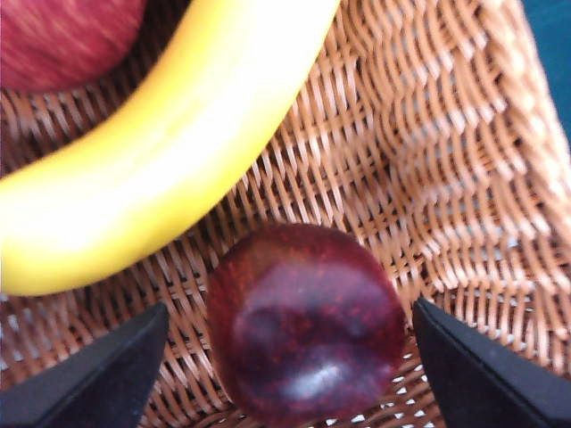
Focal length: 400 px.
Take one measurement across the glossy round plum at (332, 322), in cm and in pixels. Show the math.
Actual size ≈ 5.7 cm
Opposite edges: (208, 330), (405, 318)
Size in pixels = sqrt((405 - 208)^2 + (330 - 318)^2) = 197 px
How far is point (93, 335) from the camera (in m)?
0.151
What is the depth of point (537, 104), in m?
0.119
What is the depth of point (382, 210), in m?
0.171
